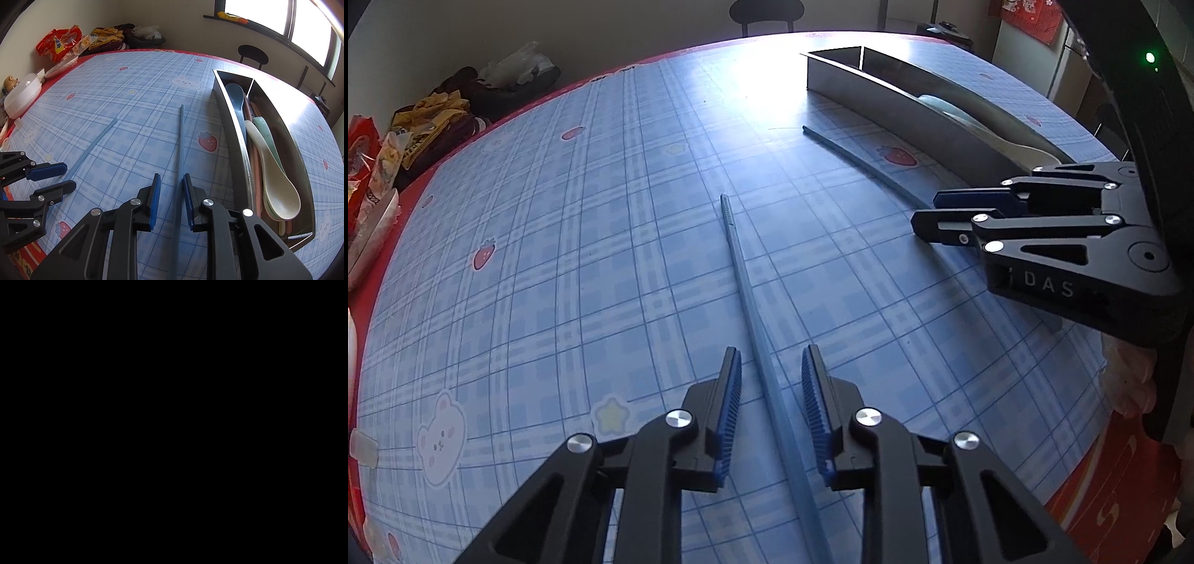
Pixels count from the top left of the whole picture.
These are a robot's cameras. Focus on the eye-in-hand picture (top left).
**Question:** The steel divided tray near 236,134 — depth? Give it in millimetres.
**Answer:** About 118 mm

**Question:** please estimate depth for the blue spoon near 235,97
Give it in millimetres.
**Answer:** About 197 mm

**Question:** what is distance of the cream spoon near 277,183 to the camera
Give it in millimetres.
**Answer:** About 100 mm

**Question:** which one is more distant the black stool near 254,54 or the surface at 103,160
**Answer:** The black stool near 254,54

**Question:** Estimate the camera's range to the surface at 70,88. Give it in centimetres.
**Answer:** About 26.9 cm

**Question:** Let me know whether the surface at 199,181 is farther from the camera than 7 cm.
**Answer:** Yes

